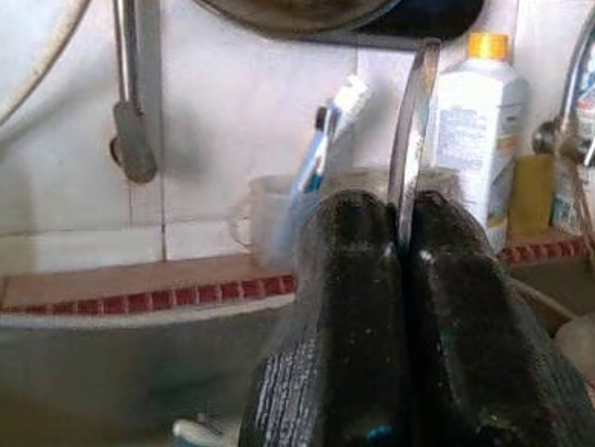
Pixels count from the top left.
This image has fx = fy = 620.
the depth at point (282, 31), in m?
0.534 meters.
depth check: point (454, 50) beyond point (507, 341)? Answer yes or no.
Yes.
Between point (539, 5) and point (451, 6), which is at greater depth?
Point (539, 5).
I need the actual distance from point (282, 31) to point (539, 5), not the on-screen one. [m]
0.314 meters.
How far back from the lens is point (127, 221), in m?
0.575 meters.
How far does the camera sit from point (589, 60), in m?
0.648 meters.
